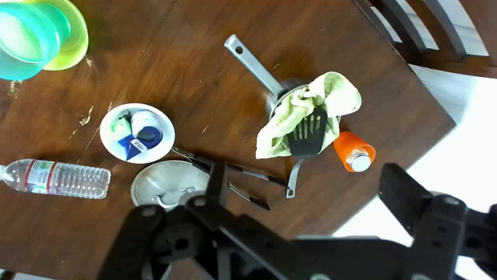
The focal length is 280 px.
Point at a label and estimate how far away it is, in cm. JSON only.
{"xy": [39, 177], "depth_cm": 53.5}
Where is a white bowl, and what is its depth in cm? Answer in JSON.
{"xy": [167, 130], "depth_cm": 57.8}
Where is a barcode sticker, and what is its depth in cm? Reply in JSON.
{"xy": [139, 145], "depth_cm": 54.1}
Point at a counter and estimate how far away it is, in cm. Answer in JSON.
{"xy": [209, 100], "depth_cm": 59.5}
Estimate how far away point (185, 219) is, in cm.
11.2
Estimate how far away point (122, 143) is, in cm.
54.7
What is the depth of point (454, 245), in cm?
8.4
